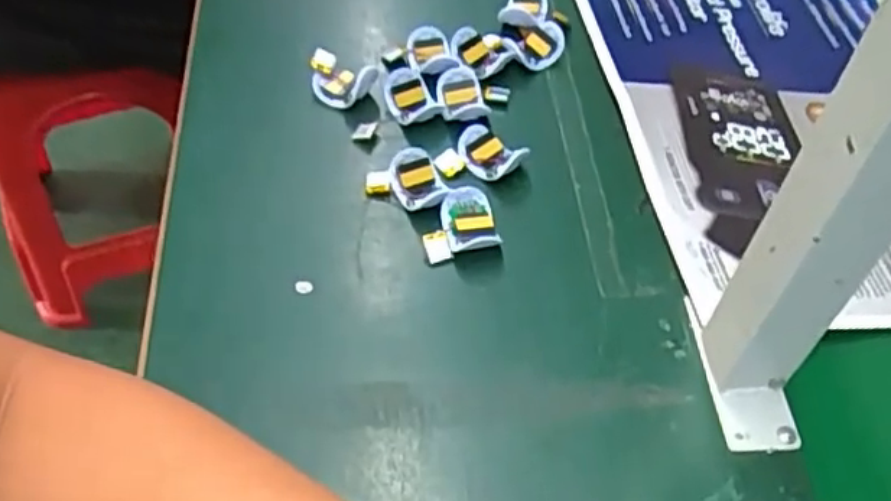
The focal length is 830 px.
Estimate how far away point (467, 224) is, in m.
0.487
